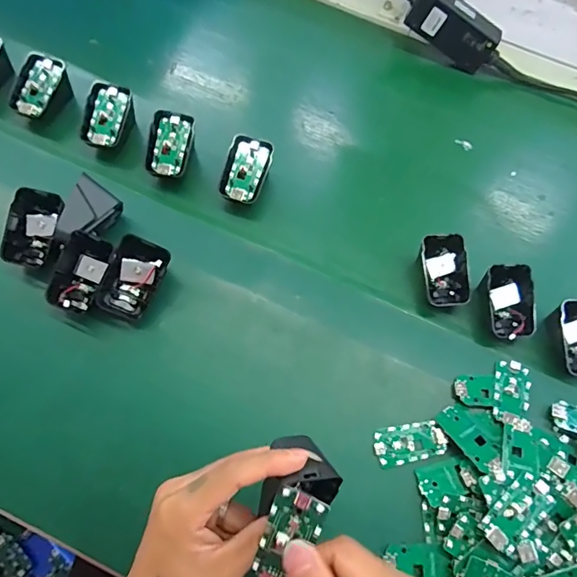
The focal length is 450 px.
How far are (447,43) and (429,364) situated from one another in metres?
0.428

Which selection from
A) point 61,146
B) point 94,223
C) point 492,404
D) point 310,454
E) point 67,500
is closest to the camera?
point 310,454

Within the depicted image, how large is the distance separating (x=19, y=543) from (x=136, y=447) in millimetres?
464

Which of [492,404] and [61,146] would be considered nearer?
[492,404]

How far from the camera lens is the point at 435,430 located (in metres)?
0.374

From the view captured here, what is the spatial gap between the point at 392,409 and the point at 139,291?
252 millimetres

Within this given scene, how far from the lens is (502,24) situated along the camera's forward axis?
2.201ft

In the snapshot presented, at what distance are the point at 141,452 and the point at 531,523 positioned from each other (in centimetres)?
31.0

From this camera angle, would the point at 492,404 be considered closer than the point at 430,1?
Yes

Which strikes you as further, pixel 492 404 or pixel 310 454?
pixel 492 404

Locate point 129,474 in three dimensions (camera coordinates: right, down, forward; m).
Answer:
(-0.126, 0.149, 0.358)

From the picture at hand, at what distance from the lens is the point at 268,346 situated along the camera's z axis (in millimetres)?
406

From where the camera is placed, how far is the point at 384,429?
37.6 centimetres

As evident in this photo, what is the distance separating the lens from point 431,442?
369mm

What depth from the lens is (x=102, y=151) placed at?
52.7 cm

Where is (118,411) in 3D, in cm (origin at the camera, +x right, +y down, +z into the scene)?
(-14.2, 10.5, 38.3)

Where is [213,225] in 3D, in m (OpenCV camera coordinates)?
(-0.081, -0.067, 0.502)

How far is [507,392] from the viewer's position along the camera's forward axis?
0.385 m

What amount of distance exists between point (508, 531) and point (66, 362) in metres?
0.384

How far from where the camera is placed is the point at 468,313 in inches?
17.89

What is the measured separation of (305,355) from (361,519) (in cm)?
14.4

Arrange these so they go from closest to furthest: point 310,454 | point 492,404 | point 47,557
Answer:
point 310,454 < point 492,404 < point 47,557

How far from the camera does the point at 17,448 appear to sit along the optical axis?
0.367 meters
